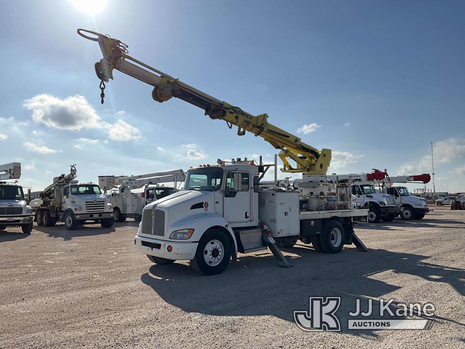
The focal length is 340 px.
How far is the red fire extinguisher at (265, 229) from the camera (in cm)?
916.4
